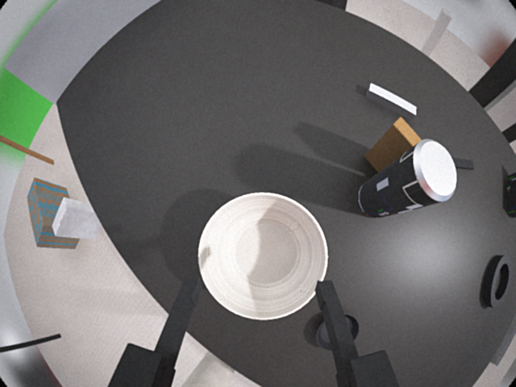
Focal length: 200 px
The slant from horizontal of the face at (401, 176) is 90°.
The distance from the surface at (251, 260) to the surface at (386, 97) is 13 inches.
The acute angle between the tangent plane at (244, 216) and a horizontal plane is 62°.
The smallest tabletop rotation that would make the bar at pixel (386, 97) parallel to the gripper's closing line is 24°.
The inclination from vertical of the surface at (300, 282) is 26°.
